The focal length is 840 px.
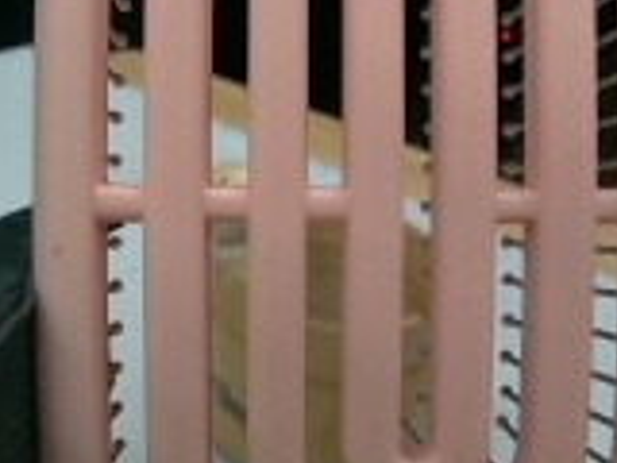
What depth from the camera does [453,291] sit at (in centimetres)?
7.5

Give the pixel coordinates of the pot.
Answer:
(321,345)

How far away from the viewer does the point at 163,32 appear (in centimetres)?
7.3

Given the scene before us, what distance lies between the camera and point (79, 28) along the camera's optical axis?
71 millimetres

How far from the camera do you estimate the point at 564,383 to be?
73 millimetres

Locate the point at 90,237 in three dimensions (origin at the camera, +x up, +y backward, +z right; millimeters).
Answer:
(0, -71, -18)

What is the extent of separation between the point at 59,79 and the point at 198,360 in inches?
1.04

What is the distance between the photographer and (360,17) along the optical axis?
0.248 ft

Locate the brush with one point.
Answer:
[418,229]

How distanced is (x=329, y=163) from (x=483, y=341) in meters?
0.430

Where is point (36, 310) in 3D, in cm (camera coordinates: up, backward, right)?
(-0.7, -7.2, -2.3)

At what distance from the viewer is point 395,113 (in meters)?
0.075

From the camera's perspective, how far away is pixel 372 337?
0.074 meters

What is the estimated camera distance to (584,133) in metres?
0.074
